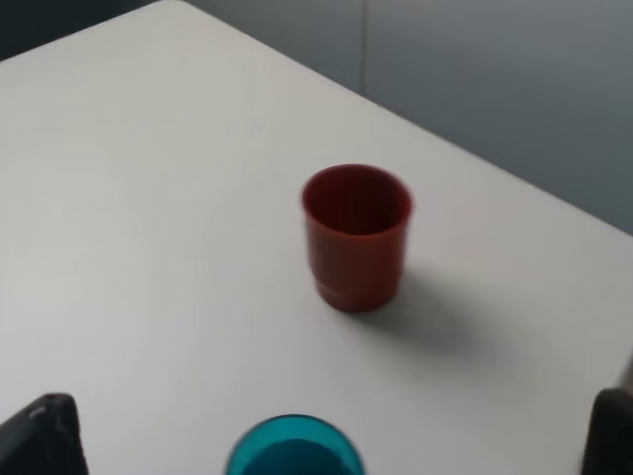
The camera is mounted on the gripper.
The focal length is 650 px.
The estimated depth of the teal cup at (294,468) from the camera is 14 inches.
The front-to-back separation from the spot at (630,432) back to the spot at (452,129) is 30 inches.
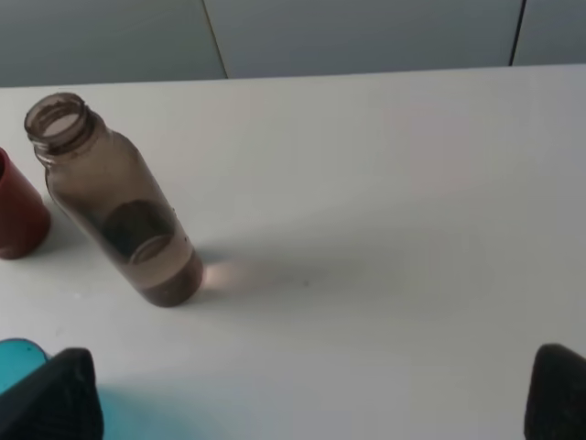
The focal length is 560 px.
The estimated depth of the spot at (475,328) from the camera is 18 inches.
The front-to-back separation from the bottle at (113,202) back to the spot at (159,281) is 3 inches.
